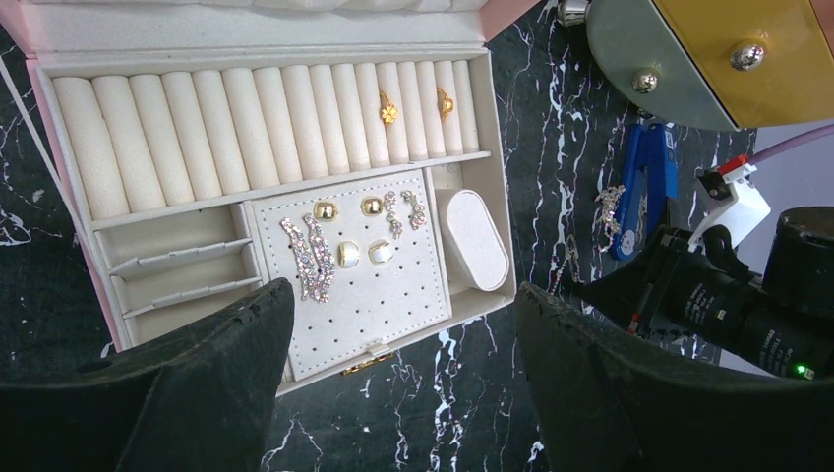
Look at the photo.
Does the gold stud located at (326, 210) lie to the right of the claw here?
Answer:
no
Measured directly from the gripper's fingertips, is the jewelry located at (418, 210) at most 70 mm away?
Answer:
no
